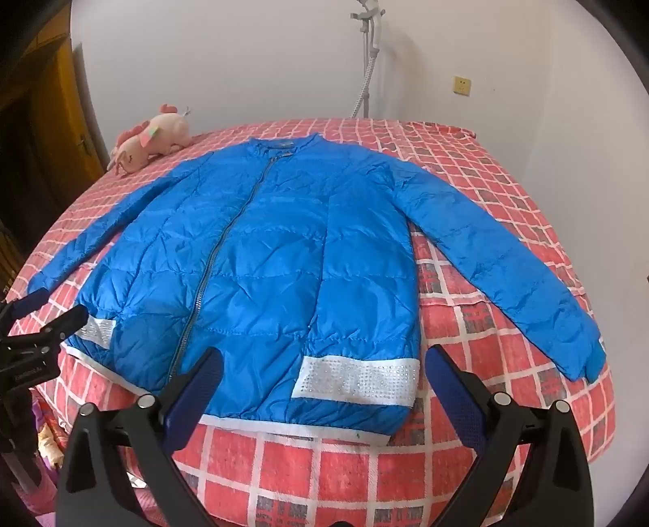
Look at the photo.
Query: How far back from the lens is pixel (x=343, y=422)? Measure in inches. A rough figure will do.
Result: 6
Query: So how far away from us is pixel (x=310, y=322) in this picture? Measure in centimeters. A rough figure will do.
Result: 22
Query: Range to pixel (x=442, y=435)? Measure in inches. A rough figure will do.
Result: 6
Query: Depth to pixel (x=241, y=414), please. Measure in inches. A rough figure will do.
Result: 7
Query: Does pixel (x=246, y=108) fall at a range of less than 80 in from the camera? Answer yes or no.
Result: yes
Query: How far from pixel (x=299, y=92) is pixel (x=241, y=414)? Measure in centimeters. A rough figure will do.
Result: 126
